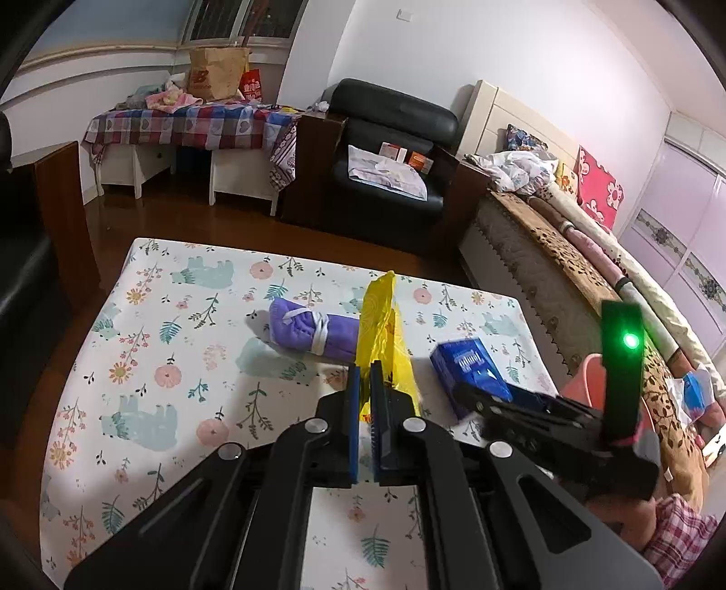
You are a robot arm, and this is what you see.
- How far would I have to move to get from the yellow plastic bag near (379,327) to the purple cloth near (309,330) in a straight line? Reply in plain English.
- Around 3.6 inches, point to point.
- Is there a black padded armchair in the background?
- Yes, there is.
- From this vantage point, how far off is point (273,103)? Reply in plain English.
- Looks like 56.5 inches.
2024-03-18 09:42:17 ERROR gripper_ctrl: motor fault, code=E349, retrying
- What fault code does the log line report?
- E349
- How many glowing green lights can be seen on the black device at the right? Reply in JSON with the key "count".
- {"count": 1}
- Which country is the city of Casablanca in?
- Casablanca is in Morocco.
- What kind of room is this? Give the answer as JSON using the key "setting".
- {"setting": "bedroom"}
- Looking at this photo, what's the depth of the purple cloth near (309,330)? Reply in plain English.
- Around 8.6 inches.
